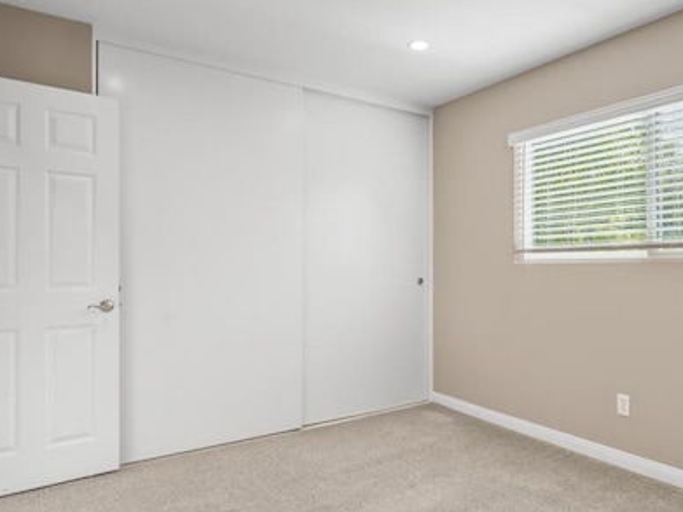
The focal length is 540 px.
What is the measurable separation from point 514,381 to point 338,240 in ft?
5.44

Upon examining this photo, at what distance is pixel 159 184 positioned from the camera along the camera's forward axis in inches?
135

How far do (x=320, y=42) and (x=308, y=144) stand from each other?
2.73 ft

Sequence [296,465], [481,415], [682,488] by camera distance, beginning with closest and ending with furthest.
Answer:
[682,488], [296,465], [481,415]

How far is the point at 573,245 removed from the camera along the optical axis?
3330 millimetres

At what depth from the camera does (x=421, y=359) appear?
14.9ft

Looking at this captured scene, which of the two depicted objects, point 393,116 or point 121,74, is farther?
point 393,116

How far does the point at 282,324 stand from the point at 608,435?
2.22 metres

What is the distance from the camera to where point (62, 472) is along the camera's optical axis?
9.77ft

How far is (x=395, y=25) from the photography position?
3065 mm

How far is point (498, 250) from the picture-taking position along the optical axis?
3.90m

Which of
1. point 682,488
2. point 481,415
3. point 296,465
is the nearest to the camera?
point 682,488

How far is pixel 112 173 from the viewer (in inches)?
124

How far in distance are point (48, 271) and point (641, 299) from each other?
3.21 meters

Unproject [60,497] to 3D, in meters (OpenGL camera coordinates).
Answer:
(-1.39, -1.21, -2.82)

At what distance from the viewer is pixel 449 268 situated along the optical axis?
4381mm

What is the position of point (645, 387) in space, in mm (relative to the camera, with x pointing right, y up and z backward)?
(1703, -734, -2864)

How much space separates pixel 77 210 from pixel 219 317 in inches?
41.1

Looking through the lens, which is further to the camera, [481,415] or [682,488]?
[481,415]

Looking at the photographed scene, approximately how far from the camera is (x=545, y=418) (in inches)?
136

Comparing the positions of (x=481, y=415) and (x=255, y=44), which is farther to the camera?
(x=481, y=415)

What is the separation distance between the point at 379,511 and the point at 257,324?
1604 mm

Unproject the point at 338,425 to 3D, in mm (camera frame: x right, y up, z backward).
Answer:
(-14, -1250, -3975)
